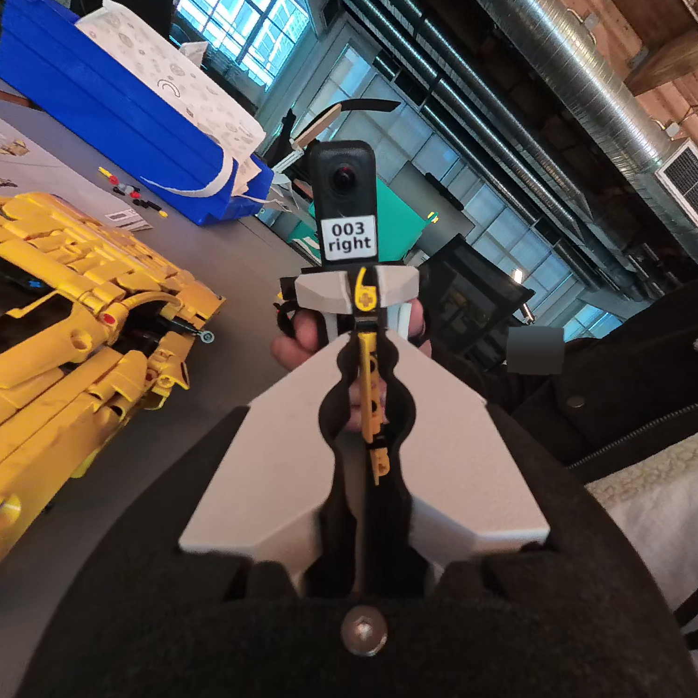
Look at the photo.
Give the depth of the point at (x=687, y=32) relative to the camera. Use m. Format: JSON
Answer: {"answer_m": 2.905}
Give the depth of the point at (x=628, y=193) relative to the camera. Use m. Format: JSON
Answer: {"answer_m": 4.403}
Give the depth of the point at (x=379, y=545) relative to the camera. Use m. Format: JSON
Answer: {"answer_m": 0.238}
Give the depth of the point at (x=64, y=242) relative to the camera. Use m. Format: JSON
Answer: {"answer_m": 0.185}
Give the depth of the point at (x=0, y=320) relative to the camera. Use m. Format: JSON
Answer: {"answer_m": 0.136}
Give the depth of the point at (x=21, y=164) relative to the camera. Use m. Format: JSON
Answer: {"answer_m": 0.354}
